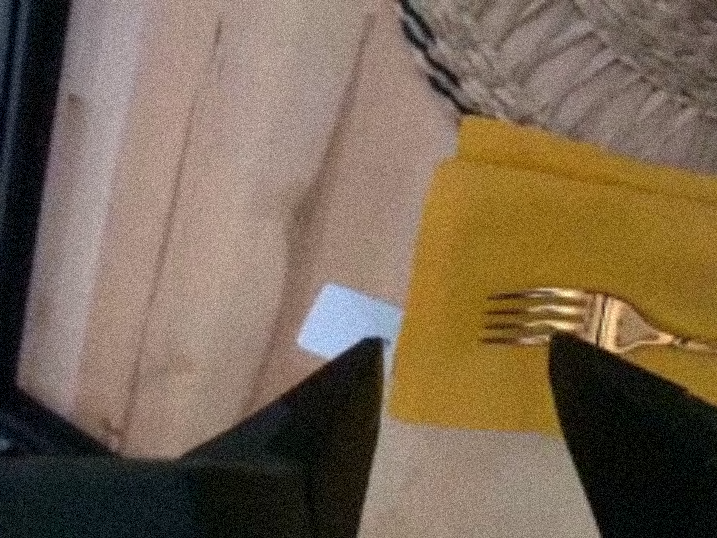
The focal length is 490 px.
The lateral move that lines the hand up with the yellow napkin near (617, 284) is 0.064 meters right.
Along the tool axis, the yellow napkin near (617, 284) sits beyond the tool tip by 0.077 meters.
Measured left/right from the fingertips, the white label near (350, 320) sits 0.048 meters left.
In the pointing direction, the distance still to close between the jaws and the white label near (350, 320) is 0.122 meters.
